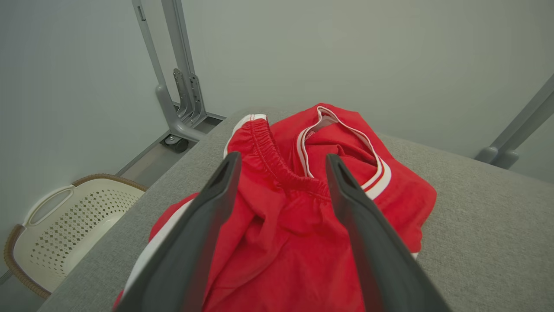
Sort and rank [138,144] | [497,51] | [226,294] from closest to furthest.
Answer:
[226,294] → [497,51] → [138,144]

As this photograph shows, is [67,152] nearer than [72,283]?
No

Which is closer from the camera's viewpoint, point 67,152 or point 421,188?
point 421,188

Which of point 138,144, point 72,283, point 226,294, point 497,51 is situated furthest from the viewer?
point 138,144

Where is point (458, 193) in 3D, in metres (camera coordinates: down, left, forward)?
(0.052, -0.218, 0.245)

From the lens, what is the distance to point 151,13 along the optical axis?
470 millimetres

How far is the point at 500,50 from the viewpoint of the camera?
39.8 centimetres

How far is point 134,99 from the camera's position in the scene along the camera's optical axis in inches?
21.53

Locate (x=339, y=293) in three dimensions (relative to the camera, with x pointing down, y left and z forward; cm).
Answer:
(9.2, -4.1, 13.3)

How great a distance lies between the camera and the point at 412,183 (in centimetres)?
21.4

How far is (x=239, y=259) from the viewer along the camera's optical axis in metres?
0.140

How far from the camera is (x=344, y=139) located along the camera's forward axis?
0.247 meters

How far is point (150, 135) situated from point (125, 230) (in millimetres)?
503

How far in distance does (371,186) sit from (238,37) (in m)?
0.435

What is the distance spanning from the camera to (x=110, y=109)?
49.3 cm

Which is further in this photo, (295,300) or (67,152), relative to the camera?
(67,152)

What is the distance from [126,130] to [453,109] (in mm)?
828

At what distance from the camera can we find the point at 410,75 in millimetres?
464

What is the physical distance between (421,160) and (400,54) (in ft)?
0.890

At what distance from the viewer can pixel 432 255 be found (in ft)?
0.615

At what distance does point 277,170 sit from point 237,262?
0.079 metres

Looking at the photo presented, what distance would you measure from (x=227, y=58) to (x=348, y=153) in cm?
41.2

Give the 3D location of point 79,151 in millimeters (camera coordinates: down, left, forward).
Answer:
(3, 436, 450)
